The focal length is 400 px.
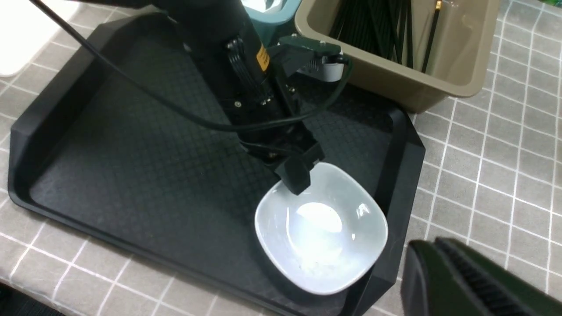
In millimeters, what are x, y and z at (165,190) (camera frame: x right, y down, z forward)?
(-132, 27, 427)

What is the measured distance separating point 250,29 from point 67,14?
35.1cm

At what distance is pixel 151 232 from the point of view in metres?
0.41

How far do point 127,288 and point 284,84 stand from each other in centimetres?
24.3

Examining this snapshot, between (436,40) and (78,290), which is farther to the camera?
(436,40)

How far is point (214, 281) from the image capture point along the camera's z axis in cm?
39.1

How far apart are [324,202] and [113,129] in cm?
25.2

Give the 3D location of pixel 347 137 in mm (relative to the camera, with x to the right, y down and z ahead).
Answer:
(72, -34, 481)

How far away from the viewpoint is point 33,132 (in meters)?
0.41

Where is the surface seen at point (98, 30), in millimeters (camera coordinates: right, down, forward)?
(-228, -162, 480)

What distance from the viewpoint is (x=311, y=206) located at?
0.44 m

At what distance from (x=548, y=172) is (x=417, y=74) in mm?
220

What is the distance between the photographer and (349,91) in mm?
503

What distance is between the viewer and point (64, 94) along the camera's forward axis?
43.6 cm

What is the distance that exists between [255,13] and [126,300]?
32.4cm

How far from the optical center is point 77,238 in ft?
1.30

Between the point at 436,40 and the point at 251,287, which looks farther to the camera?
the point at 436,40

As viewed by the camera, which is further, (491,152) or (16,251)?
(491,152)

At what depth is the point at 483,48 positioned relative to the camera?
1.517ft

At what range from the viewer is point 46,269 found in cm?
38.3

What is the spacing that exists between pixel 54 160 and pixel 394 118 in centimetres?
39.1
